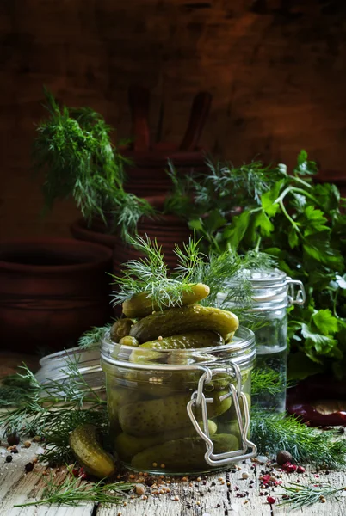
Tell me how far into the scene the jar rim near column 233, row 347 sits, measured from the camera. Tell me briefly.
Somewhere near 826 millimeters.

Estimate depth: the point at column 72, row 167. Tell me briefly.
1071 millimeters, roughly.

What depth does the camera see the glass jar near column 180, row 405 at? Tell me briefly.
I'd say 807 millimeters.

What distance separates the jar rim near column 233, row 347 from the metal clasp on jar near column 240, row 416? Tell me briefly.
47 millimeters

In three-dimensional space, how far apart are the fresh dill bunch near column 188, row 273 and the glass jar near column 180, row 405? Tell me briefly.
About 147 millimeters apart.

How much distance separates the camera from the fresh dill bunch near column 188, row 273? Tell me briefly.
It's 926 millimeters away.

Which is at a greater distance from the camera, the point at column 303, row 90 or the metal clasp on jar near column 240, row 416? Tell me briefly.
The point at column 303, row 90, it's more distant.

